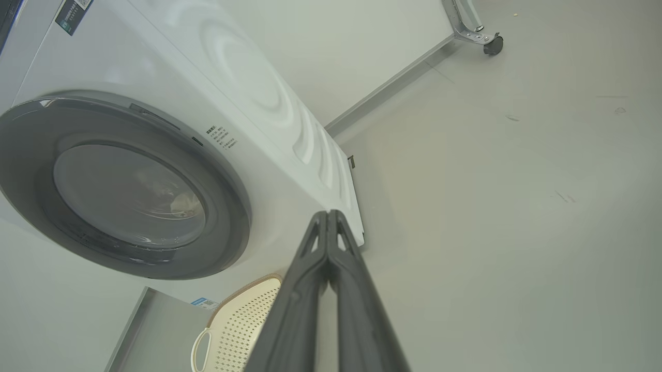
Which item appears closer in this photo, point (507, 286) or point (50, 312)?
point (507, 286)

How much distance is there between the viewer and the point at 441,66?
3.368ft

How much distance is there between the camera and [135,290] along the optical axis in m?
1.369

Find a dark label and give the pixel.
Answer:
(73, 11)

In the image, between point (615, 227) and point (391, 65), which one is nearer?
point (615, 227)

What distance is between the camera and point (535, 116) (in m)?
0.616

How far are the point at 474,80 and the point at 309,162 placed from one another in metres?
0.652

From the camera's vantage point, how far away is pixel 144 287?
1.407m

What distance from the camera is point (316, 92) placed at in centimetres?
106.2

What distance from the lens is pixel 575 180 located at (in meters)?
0.476

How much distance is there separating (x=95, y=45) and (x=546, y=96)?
3.021ft

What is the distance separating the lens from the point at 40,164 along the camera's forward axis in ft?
1.440

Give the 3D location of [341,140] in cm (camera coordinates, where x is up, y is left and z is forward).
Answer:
(20.7, -5.6, 117.7)

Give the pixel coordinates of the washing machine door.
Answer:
(227, 206)

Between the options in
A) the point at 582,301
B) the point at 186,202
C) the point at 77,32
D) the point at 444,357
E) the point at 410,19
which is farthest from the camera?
the point at 410,19

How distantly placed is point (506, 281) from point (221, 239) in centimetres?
56.4

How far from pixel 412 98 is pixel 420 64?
217 millimetres

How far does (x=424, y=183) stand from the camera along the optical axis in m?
0.711

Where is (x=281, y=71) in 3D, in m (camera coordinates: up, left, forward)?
(0.444, 0.186, 0.996)
